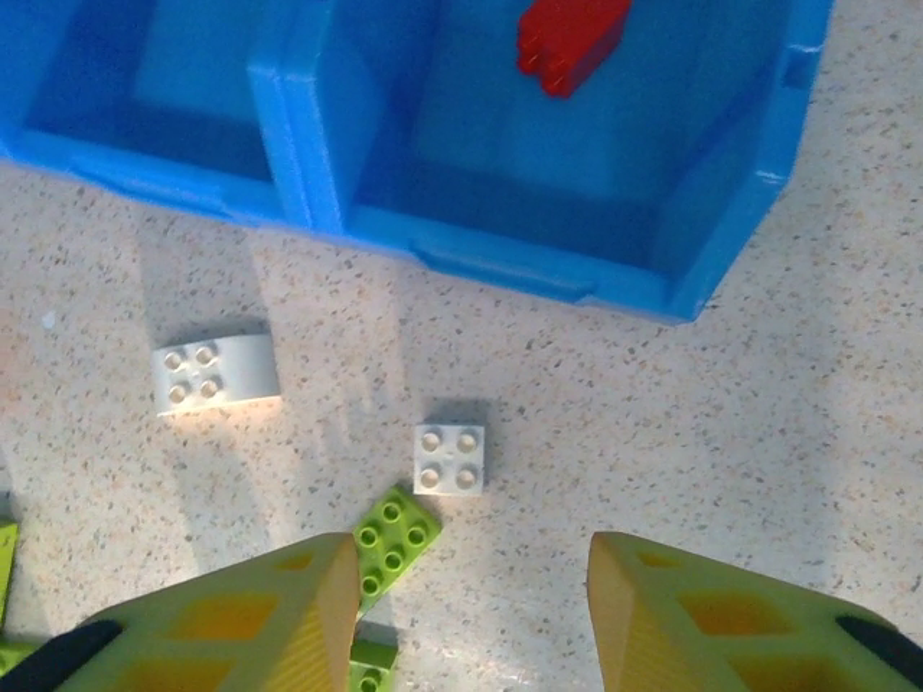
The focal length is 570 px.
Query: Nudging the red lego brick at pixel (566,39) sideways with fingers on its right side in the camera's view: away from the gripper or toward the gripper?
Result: toward the gripper
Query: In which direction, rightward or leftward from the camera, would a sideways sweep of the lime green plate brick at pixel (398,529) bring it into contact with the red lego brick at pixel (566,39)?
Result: rightward
